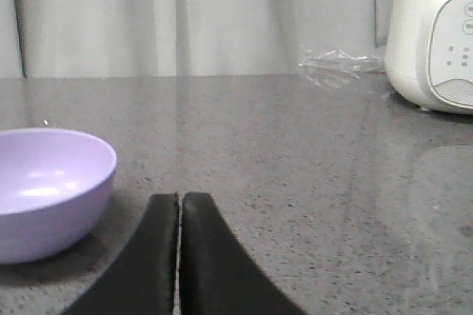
Operator: Figure out whether the lavender bowl lies left or right of the hand.
Robot: For the lavender bowl, it's left.
Operator: Would the hand remain short of the lavender bowl following a 500 mm forward move along its axis? True or false?
Robot: False
